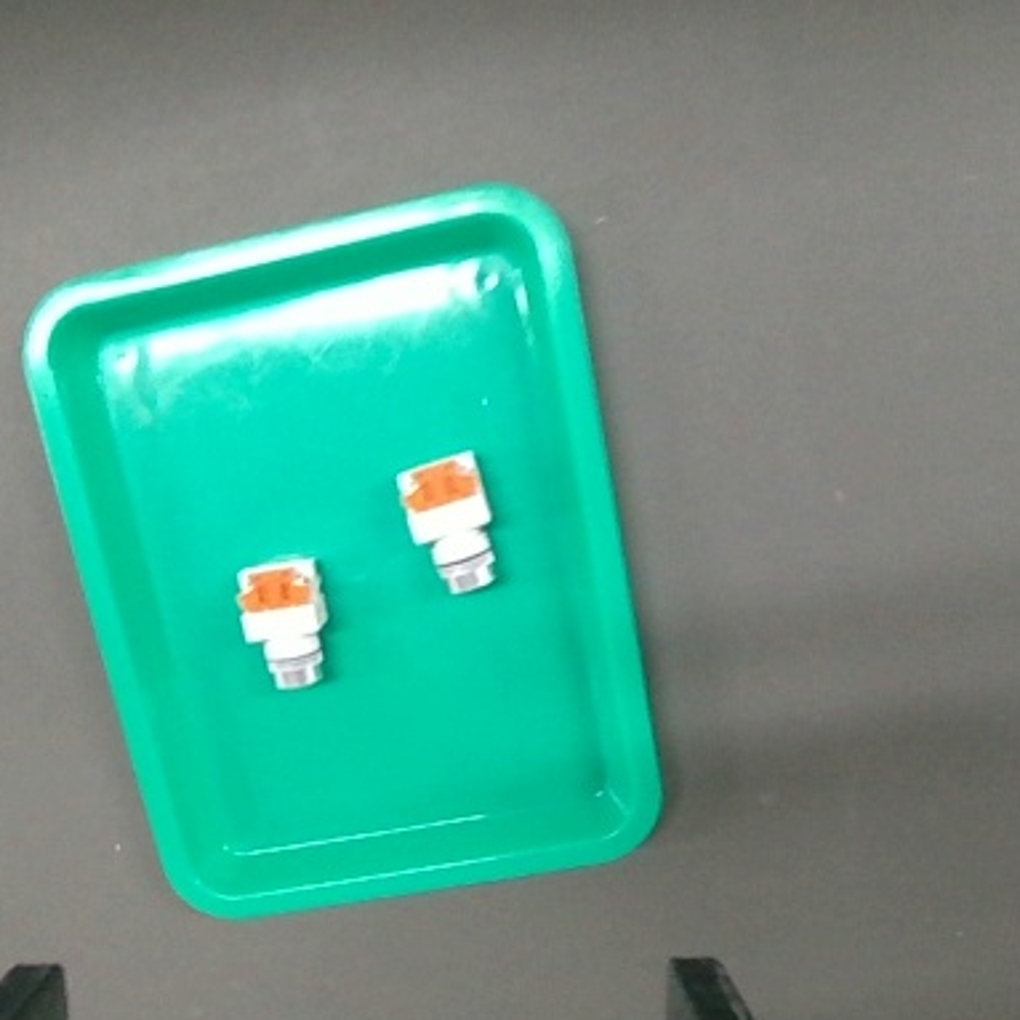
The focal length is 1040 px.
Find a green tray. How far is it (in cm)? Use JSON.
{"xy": [235, 395], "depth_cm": 51.9}
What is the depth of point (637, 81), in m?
0.472
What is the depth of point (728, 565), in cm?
52.0
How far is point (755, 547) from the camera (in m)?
0.517
